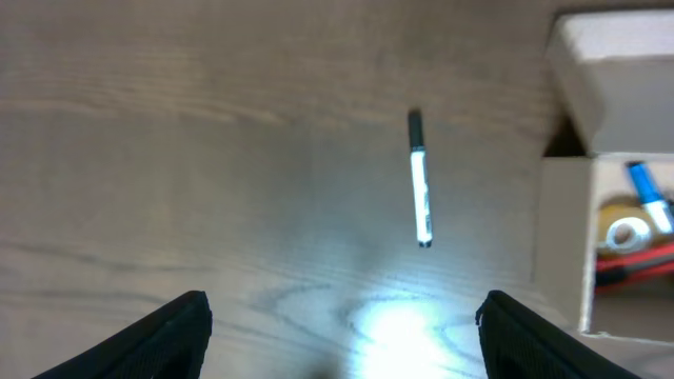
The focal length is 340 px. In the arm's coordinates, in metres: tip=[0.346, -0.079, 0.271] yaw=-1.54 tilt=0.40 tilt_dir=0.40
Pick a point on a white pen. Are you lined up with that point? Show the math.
White pen: pixel (417, 157)
Where the gripper would land: (377, 198)
Offset right in the picture ~ 0.041 m
Offset up in the picture ~ 0.046 m
Picture right, in the arm's axes = (cos(yaw), sin(yaw)) = (cos(-1.54), sin(-1.54)) = (0.031, -1.000)
Picture up, in the arm's axes = (-sin(yaw), cos(yaw)) = (1.000, 0.031)
Move = offset right * picture right + offset up * picture up = 0.041 * (0.031, -1.000) + 0.046 * (1.000, 0.031) = (0.047, -0.040) m
Target = tip + move = (0.346, -0.079) + (0.047, -0.040) = (0.393, -0.119) m
Distance to move = sqrt(0.047**2 + (-0.040)**2) = 0.062 m
Lined up (within 0.02 m)? 0.062 >= 0.02, so no
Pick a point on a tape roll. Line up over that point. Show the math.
Tape roll: pixel (626, 233)
Where the gripper would land: (377, 198)
Offset right in the picture ~ 0.238 m
Offset up in the picture ~ -0.023 m
Picture right, in the arm's axes = (cos(yaw), sin(yaw)) = (cos(-1.54), sin(-1.54)) = (0.031, -1.000)
Picture up, in the arm's axes = (-sin(yaw), cos(yaw)) = (1.000, 0.031)
Move = offset right * picture right + offset up * picture up = 0.238 * (0.031, -1.000) + (-0.023) * (1.000, 0.031) = (-0.016, -0.239) m
Target = tip + move = (0.346, -0.079) + (-0.016, -0.239) = (0.330, -0.318) m
Distance to move = sqrt((-0.016)**2 + (-0.239)**2) = 0.240 m
Lined up already (within 0.02 m)? 0.240 >= 0.02, so no
